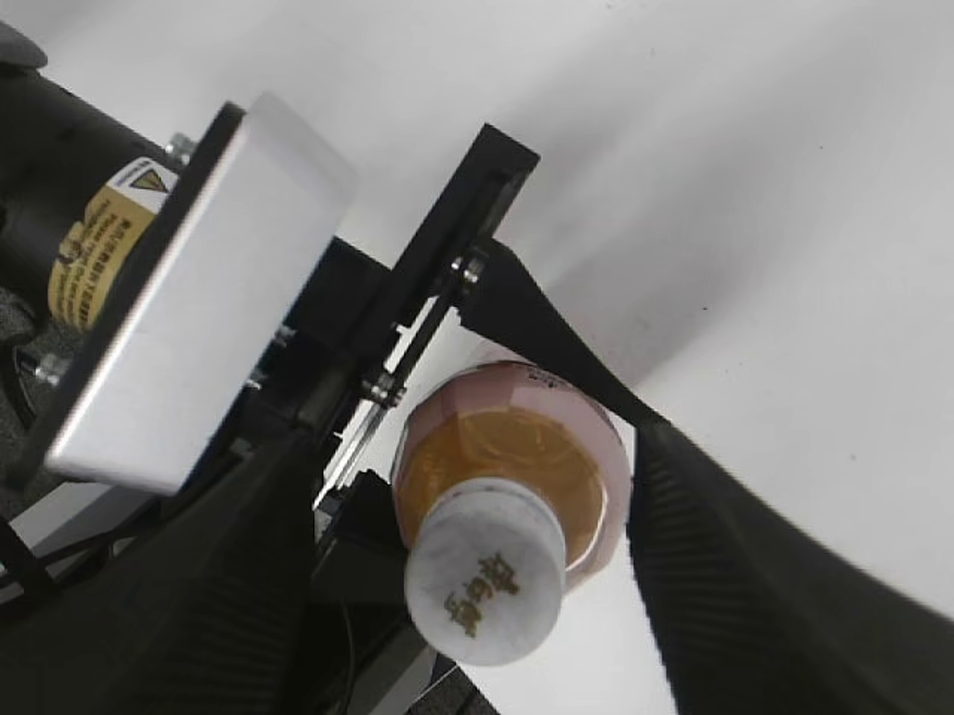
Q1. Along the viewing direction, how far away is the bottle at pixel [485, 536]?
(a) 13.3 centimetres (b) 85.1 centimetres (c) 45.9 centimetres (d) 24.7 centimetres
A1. a

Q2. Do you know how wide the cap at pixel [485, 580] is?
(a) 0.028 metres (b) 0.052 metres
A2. a

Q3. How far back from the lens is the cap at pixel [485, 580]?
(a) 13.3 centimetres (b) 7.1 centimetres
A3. a

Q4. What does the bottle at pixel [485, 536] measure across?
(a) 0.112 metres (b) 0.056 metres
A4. b

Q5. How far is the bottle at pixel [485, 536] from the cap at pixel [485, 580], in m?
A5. 0.008 metres

